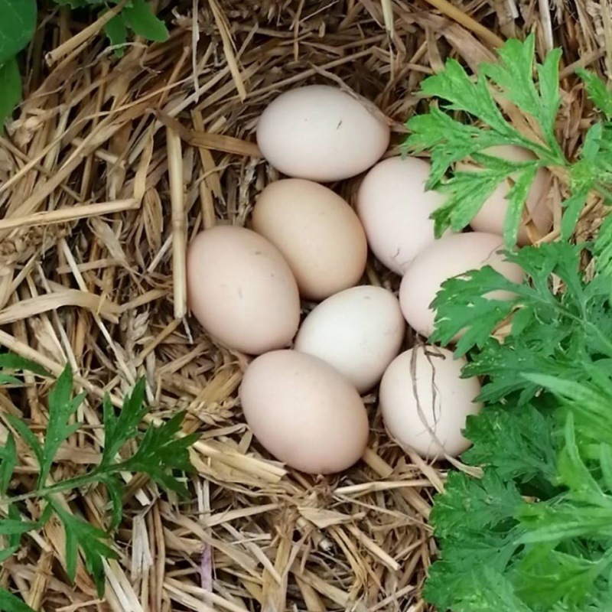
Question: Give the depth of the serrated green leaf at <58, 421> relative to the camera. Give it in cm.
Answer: Roughly 47.9 cm.

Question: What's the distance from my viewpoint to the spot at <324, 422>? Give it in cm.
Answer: About 51.7 cm from the camera.

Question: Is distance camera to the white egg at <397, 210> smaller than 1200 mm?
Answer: Yes.

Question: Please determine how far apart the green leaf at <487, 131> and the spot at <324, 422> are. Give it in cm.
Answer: The distance is about 13.1 cm.

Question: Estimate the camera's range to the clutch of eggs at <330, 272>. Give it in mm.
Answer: It's roughly 554 mm from the lens.

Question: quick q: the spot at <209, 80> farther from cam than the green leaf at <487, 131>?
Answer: Yes.

